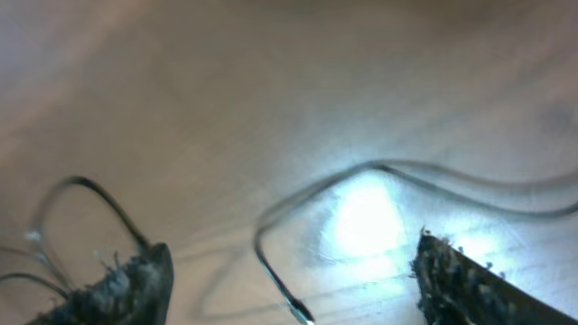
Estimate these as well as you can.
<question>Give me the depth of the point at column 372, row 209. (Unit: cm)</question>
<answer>21.0 cm</answer>
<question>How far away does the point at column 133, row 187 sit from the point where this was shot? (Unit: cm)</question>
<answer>26.2 cm</answer>
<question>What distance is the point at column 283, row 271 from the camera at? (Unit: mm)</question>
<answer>250 mm</answer>
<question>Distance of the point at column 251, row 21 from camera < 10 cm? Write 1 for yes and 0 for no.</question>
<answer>0</answer>
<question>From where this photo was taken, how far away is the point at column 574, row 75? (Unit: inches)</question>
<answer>6.1 in</answer>
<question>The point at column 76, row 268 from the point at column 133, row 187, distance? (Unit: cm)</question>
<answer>14.2 cm</answer>
